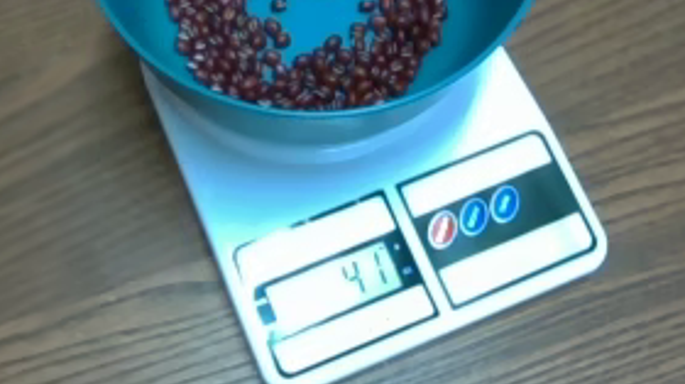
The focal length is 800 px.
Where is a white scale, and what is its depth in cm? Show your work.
Location: (385, 236)
Endpoints: (209, 237), (536, 107)
Span in the image = √((536 - 209)² + (237 - 107)²) = 352 px
True span ≈ 15.0 cm
Distance = focal length × true span / span in the image = 800 × 15.0 / 352 = 34.1 cm
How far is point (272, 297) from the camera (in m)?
0.32
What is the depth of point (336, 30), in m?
0.34
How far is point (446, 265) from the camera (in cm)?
32.1
